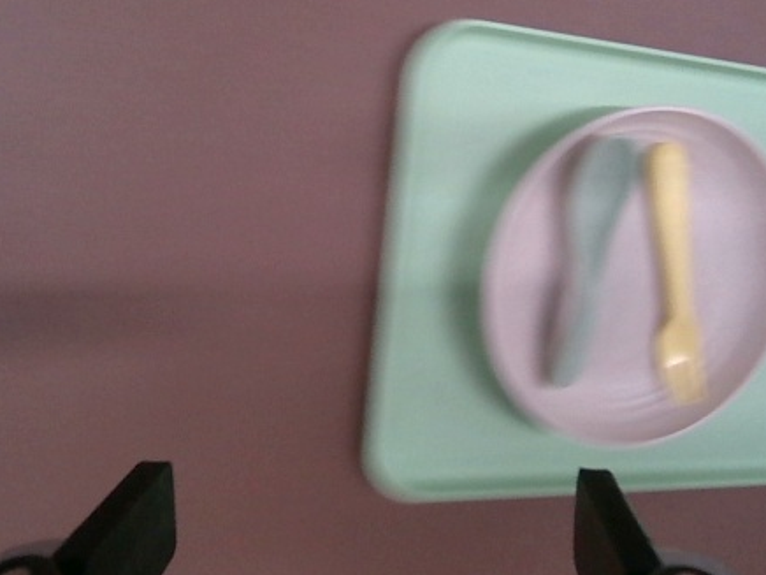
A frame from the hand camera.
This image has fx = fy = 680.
How far forward until the jaws are level with the plate at (737, 259)?

25.1 cm.

Does the plate at (737, 259) lie on the left-hand or right-hand side of the gripper?

Right.

